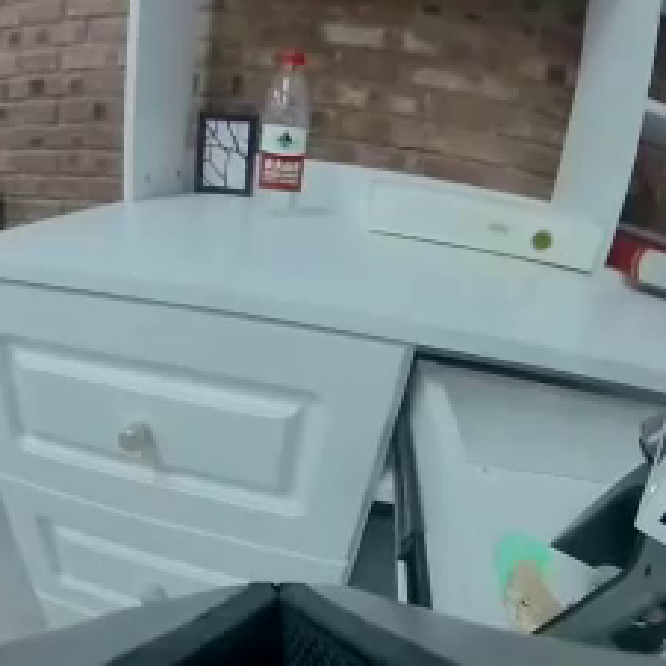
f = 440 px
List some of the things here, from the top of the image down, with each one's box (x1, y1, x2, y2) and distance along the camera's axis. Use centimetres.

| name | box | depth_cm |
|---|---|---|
| clear plastic bottle | [256, 50, 312, 212] | 55.4 |
| black picture frame | [194, 112, 259, 197] | 77.2 |

